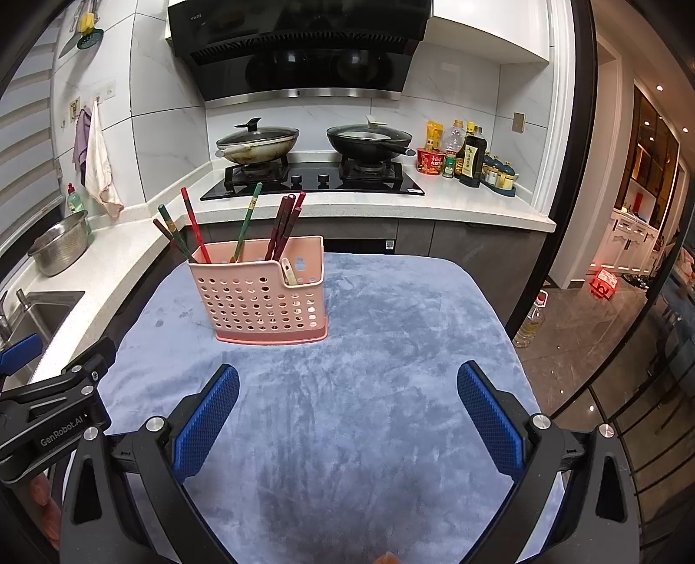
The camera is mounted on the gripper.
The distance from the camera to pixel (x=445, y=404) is 31 cm.
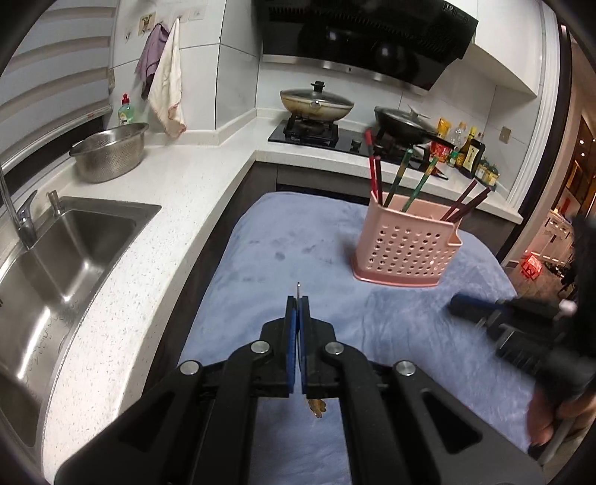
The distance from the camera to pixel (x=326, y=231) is 49 cm.
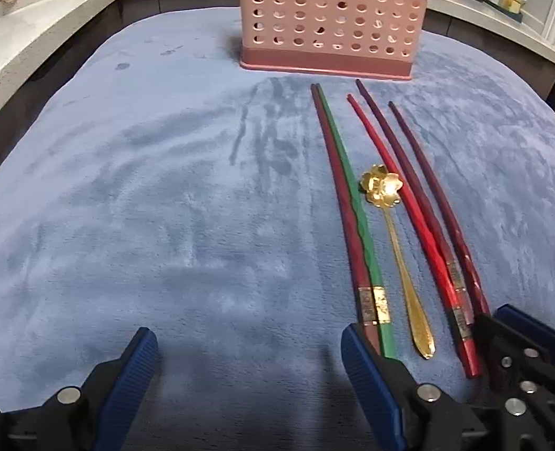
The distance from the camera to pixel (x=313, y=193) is 20 cm.
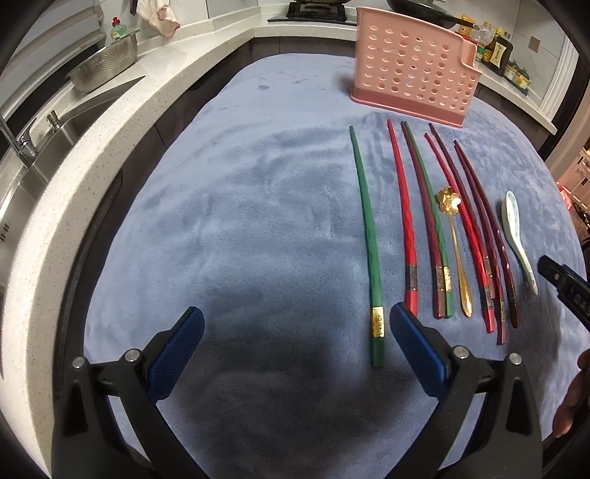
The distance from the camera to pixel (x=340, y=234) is 17 cm.
